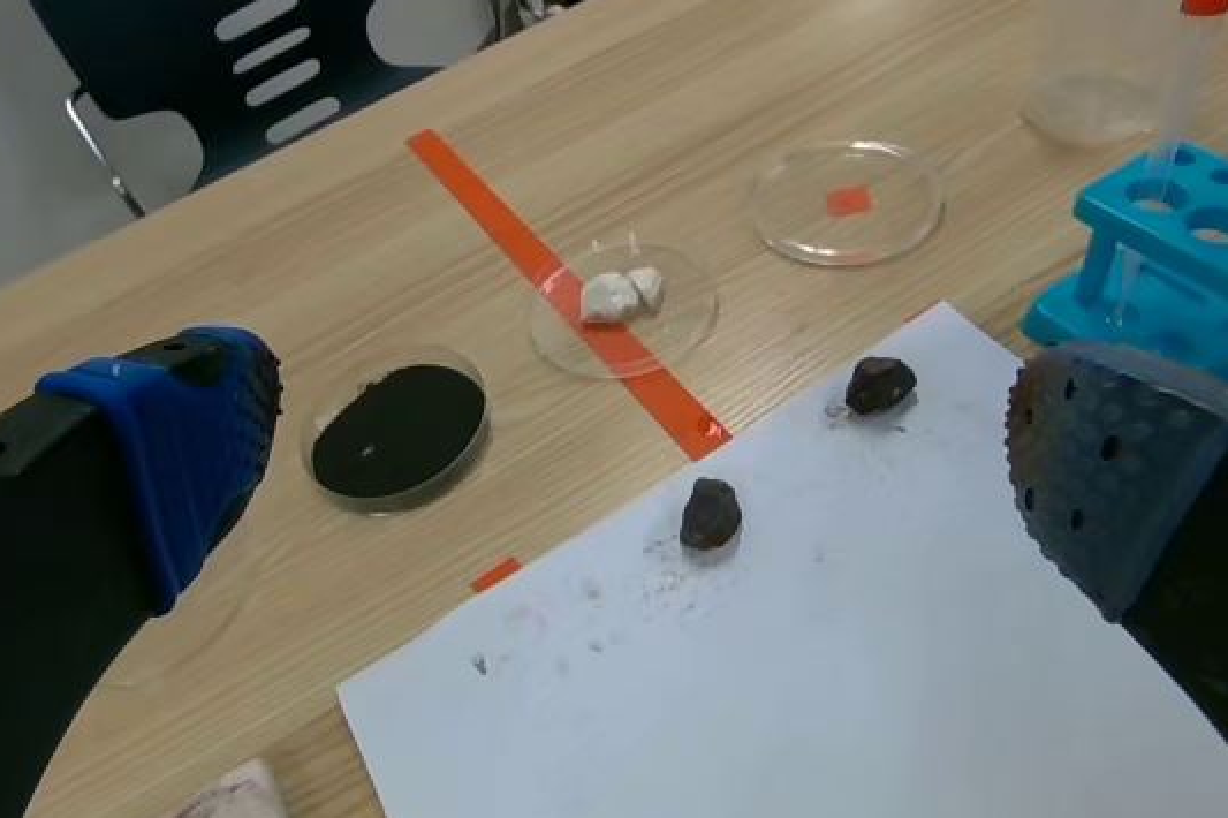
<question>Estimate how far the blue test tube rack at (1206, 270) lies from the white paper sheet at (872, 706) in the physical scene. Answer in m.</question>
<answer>0.177 metres</answer>
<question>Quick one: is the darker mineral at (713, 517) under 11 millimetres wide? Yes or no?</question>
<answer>No</answer>
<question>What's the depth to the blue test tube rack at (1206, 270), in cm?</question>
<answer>28.9 centimetres</answer>
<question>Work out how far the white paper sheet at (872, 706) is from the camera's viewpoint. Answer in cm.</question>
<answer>28.9 centimetres</answer>
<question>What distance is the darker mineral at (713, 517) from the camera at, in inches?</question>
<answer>13.0 inches</answer>
